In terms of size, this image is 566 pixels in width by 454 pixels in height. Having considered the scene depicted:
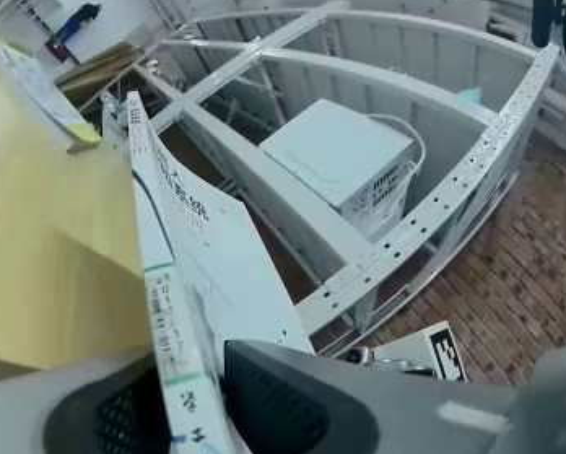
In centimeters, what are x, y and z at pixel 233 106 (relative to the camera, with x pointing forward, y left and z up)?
(133.6, 25.9, 70.8)

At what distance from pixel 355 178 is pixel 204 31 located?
2.695m

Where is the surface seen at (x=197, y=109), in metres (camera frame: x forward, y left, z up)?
(0.817, 0.295, 0.441)

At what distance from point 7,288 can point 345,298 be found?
0.382 metres

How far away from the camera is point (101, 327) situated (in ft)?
0.530

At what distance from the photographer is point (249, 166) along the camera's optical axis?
1.855ft

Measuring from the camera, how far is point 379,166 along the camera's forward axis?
19.64 inches

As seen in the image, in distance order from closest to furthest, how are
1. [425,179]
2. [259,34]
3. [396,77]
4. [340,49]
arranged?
[396,77] < [425,179] < [340,49] < [259,34]

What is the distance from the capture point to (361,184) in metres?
0.491

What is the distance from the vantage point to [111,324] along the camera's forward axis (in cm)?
17.6

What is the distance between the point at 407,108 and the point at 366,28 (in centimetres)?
62.1

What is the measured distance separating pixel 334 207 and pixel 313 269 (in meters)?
0.545

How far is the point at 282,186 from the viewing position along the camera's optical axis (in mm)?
507

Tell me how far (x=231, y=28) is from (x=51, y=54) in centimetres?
383.0

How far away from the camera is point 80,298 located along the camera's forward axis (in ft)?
0.514

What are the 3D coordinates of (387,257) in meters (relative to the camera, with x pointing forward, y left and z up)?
(0.379, -0.158, -0.046)

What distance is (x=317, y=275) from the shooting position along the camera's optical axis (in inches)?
38.26

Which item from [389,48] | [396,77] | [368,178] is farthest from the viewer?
[389,48]

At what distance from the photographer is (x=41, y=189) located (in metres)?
0.175

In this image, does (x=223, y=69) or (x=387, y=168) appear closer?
(x=387, y=168)

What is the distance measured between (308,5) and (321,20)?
182.3cm

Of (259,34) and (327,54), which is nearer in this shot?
(327,54)

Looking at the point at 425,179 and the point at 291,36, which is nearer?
the point at 425,179
